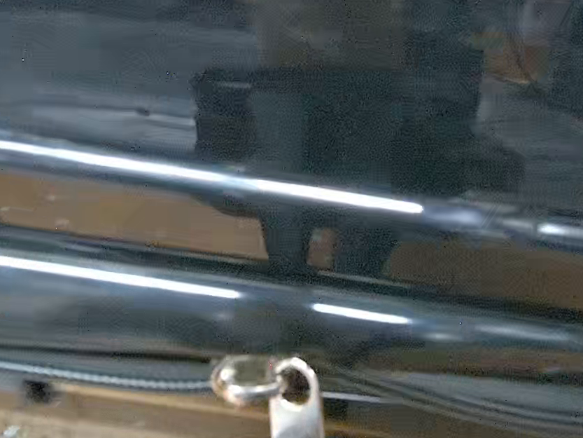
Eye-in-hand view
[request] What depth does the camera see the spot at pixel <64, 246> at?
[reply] 88 mm.
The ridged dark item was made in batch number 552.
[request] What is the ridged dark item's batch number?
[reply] The ridged dark item's batch number is 552.
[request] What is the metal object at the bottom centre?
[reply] A zipper pull
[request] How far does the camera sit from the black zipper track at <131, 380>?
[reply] 99 mm.
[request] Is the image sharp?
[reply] No, the image is soft and grainy, with little fine detail.
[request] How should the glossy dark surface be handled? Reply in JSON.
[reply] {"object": "glossy dark surface", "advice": "Touch it gently and avoid dragging hard or sharp parts across it, as it may scratch."}
